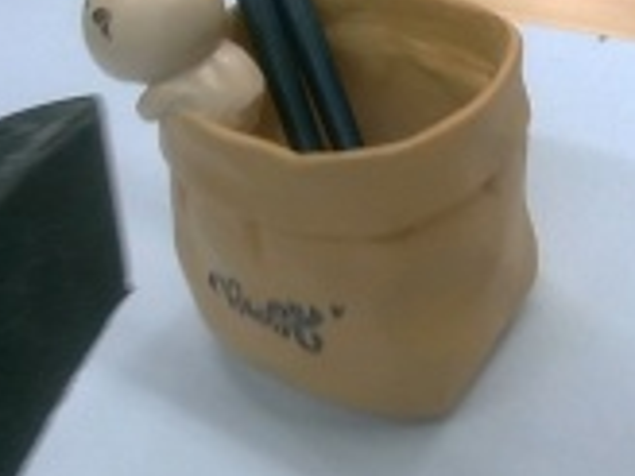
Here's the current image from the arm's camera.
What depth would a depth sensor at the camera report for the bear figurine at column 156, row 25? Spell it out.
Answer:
Six inches
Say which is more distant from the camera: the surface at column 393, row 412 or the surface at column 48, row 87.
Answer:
The surface at column 48, row 87
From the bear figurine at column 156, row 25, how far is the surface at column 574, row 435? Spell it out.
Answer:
Five inches
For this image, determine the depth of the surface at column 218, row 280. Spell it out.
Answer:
Eight inches
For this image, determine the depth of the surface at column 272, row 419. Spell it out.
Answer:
Eight inches
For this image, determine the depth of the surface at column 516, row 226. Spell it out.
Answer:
Seven inches
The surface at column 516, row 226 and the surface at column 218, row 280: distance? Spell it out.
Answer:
Three inches
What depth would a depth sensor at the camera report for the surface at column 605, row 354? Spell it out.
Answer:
Eight inches
